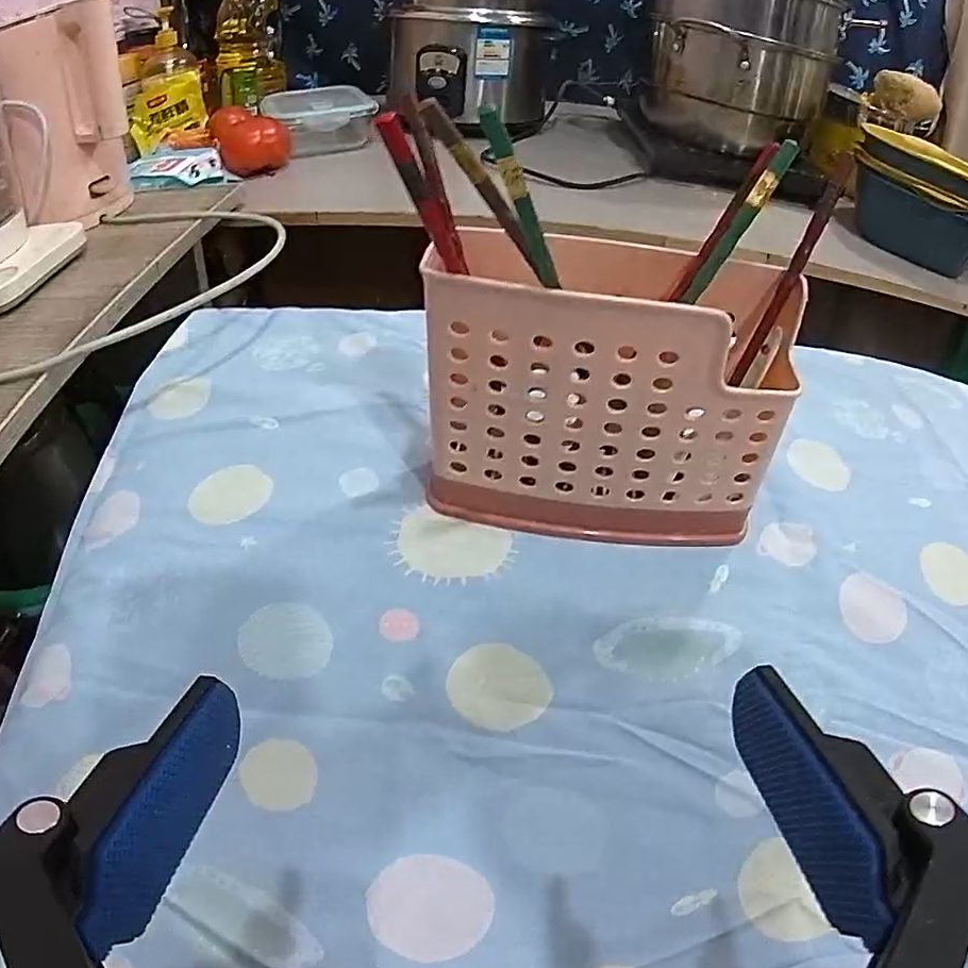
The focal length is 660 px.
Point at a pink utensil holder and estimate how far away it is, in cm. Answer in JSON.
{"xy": [588, 411], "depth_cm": 30.1}
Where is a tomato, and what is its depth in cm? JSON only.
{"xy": [257, 147], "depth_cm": 67.4}
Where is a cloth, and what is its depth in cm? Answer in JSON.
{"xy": [488, 896], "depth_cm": 21.7}
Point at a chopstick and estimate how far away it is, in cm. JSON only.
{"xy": [512, 176], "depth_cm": 20.8}
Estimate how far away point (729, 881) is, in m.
0.218
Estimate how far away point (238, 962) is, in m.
0.189
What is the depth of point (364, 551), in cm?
34.1
